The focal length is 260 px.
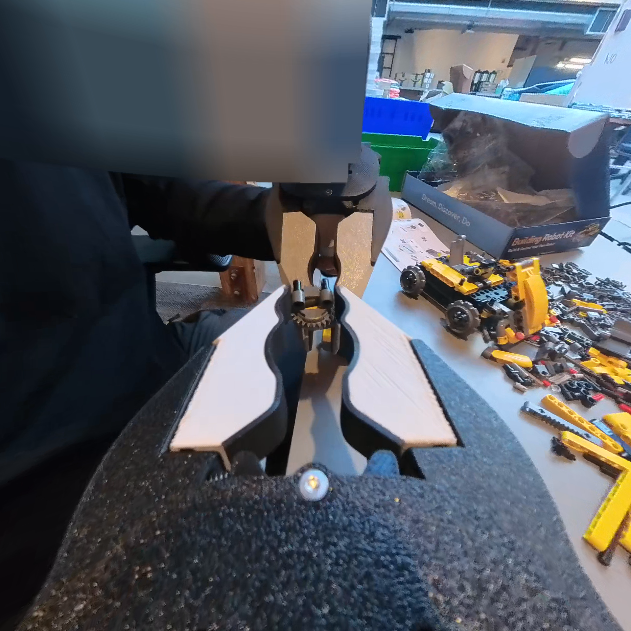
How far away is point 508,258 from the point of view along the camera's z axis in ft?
1.485

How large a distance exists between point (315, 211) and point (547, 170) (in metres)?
0.509

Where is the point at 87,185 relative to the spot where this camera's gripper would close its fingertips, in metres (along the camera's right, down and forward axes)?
(-0.193, -0.096, 0.072)

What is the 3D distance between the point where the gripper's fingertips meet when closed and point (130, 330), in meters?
0.193

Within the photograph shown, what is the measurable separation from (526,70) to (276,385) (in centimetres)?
767.9

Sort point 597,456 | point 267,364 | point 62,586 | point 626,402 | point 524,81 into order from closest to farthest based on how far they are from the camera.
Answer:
point 62,586
point 267,364
point 597,456
point 626,402
point 524,81

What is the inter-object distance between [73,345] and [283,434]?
20.5 cm

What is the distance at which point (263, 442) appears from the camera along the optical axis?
70mm

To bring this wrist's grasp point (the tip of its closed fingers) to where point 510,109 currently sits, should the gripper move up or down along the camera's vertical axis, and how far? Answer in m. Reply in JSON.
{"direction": "up", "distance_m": 0.318}

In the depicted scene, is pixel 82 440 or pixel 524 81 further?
pixel 524 81

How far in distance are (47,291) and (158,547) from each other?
224 millimetres

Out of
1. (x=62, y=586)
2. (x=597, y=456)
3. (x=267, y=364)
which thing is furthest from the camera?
(x=597, y=456)

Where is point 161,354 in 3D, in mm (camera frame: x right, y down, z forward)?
(-159, 40, 274)

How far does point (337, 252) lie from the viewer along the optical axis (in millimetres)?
183

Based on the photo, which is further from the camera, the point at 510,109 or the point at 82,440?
the point at 510,109

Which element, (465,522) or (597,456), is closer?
(465,522)

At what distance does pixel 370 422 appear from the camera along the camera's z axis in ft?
0.222

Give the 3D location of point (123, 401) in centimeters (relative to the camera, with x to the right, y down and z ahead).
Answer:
(-15.5, 6.9, 21.3)

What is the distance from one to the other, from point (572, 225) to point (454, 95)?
1.113 feet

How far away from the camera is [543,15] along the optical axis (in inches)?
179.15

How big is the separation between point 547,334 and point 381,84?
3.456 meters

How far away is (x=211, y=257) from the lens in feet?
1.415

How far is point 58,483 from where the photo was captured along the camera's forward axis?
17.3 cm

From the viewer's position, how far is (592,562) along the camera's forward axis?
0.528 feet

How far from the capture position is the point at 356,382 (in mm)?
79

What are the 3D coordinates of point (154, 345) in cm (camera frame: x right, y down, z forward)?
(-16.2, 3.1, 26.6)

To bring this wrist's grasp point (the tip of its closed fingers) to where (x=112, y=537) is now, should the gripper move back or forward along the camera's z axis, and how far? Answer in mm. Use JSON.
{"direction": "back", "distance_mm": 105}
